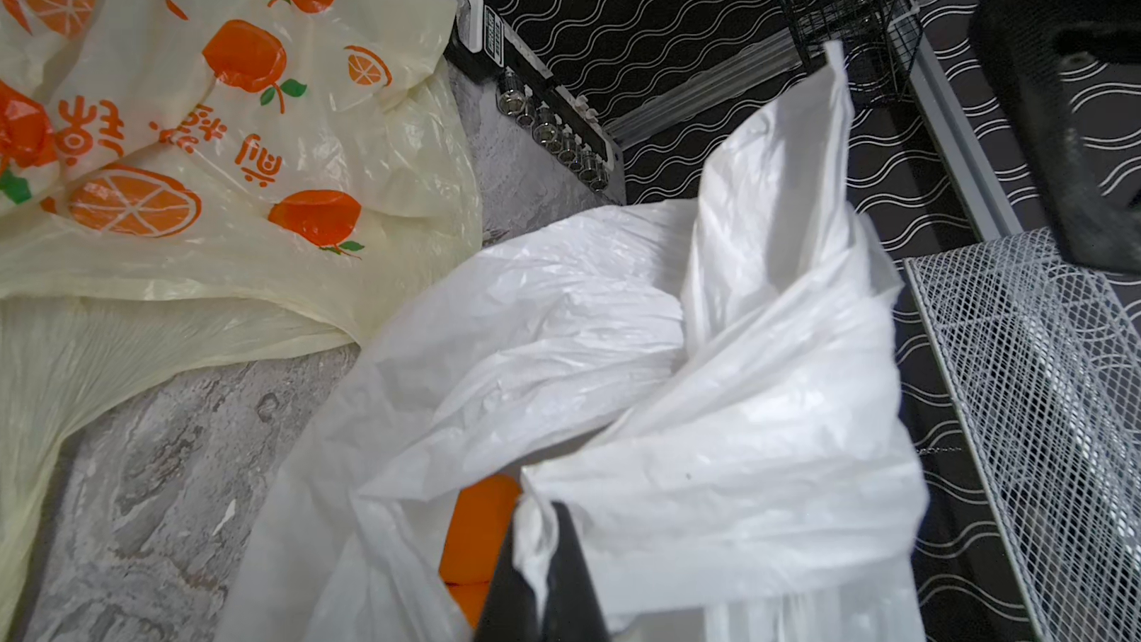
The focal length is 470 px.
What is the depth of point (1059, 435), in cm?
32.2
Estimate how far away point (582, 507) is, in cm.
9.2
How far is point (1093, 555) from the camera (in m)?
0.298
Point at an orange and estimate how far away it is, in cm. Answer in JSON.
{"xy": [139, 203], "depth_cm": 22.7}
